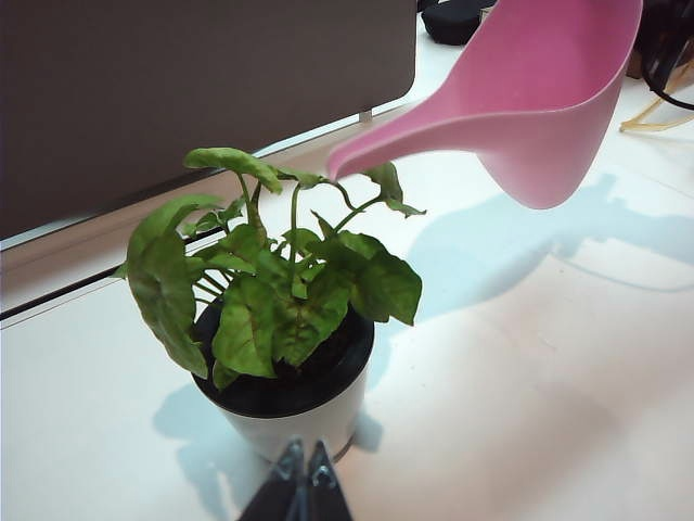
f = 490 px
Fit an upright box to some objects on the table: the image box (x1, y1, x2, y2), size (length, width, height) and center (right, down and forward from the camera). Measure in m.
potted green plant: [119, 148, 423, 459], [0.499, 0.162, 0.273], [-0.089, -0.056, 0.465] m

